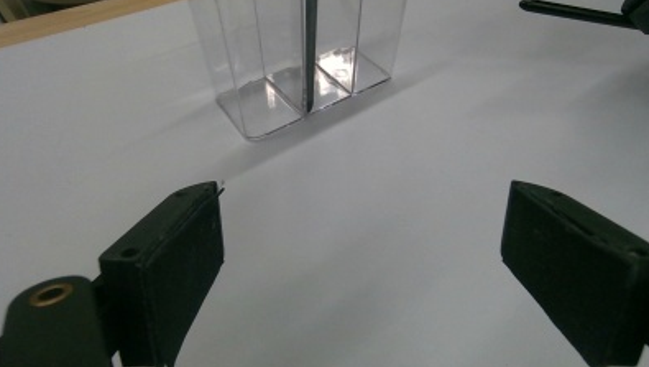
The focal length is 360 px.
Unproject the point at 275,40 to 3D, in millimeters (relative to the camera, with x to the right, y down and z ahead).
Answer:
(-27, -77, 191)

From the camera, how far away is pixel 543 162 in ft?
0.74

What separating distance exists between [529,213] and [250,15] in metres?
0.15

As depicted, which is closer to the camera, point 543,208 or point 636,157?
point 543,208

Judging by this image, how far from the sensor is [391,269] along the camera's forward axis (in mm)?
180

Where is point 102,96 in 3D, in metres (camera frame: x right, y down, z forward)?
(-0.164, -0.065, 0.262)

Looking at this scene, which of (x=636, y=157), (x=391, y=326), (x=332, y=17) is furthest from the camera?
(x=636, y=157)

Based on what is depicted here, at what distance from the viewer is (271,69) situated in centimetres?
20.3

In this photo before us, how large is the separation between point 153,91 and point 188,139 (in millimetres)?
63

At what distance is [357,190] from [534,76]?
0.19 metres

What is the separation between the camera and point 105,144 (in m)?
0.23

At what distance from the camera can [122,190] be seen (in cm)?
20.9

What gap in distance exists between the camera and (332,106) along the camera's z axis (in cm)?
25.8

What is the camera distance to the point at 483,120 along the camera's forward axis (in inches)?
9.83

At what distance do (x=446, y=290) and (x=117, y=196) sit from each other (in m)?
0.19

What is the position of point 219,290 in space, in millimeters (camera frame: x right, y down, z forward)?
(-51, 52, 173)

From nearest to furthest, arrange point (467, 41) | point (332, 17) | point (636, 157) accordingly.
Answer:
1. point (332, 17)
2. point (636, 157)
3. point (467, 41)

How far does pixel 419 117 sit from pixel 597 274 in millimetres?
195

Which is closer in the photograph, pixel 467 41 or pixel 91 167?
pixel 91 167

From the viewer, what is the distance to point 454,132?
0.24 metres

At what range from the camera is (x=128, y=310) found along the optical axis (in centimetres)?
6.5

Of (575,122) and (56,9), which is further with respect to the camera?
(56,9)
